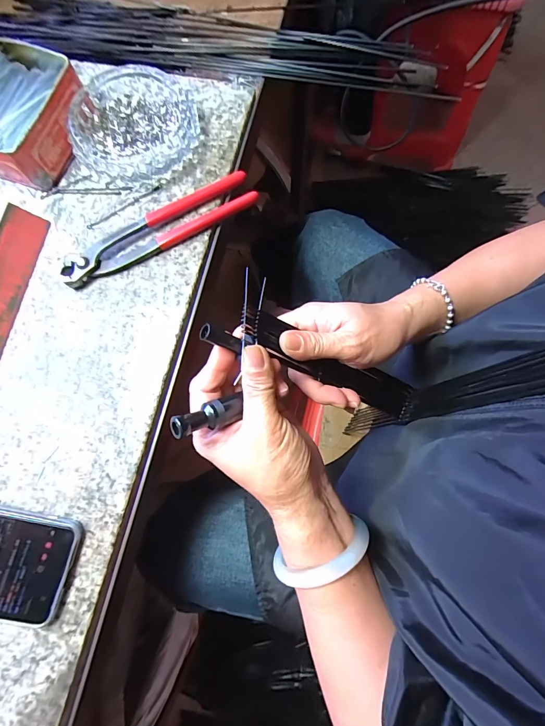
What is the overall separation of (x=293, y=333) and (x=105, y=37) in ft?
1.537

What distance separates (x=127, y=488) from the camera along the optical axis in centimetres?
28.7

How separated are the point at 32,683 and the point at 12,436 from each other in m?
0.188

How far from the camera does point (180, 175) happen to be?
352mm

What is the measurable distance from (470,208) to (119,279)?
1.229 meters

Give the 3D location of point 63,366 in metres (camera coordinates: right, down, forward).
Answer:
(-0.191, 0.004, 0.314)

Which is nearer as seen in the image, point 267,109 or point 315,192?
point 267,109

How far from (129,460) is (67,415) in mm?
70

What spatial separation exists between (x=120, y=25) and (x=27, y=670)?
2.205 feet

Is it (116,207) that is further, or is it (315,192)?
(315,192)

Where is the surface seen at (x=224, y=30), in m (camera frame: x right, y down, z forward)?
(-0.056, -0.392, 0.404)

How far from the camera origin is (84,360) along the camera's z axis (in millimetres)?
314

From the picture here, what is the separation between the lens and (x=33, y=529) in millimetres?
268

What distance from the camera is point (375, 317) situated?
0.251m

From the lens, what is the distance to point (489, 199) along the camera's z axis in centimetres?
120.6

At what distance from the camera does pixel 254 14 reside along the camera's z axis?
407 mm

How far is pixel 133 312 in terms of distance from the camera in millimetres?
322

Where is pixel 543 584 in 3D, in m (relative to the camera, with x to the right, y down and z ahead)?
(0.114, 0.093, 0.144)

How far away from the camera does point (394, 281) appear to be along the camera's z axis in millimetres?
482

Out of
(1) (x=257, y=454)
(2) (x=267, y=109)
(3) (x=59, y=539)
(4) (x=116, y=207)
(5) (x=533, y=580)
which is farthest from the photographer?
(2) (x=267, y=109)

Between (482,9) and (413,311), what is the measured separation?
106.6cm

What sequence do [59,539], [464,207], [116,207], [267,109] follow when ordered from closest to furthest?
[59,539], [116,207], [267,109], [464,207]

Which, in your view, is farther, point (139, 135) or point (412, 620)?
point (139, 135)
